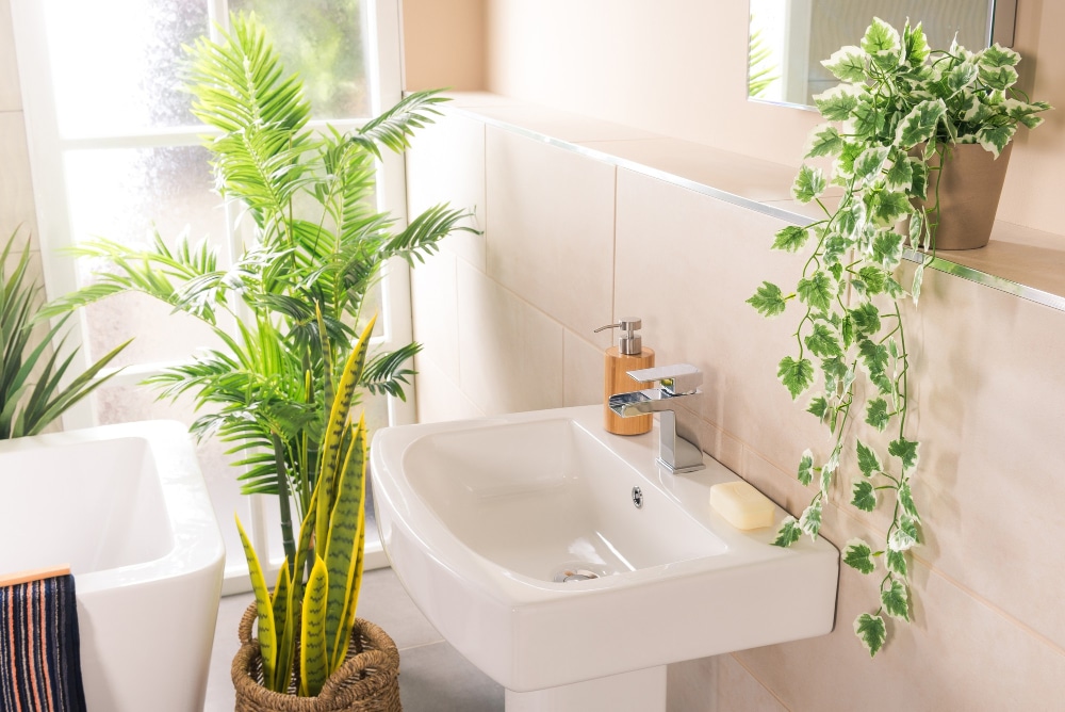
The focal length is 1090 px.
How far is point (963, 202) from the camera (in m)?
1.172
